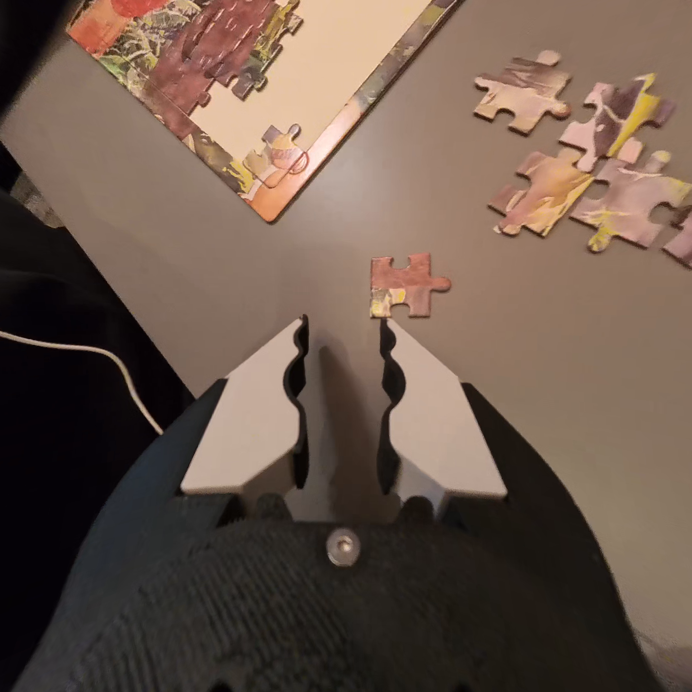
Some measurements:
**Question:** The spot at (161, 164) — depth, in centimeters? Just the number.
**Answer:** 21.3

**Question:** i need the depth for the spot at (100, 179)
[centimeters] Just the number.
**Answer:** 23.0

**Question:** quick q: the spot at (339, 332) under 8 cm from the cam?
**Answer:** Nope.

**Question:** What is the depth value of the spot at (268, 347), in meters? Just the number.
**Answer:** 0.108

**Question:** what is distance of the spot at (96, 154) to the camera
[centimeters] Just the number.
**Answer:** 23.4

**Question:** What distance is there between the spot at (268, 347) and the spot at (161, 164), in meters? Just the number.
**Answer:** 0.201

